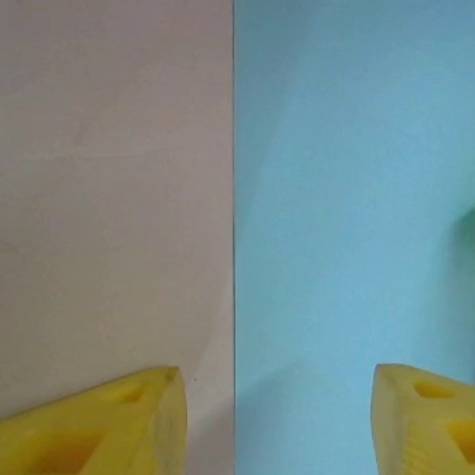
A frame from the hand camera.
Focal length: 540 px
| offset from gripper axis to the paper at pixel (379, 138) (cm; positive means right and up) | [2.3, 3.0] |
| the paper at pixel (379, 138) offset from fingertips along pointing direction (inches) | 1.8 |
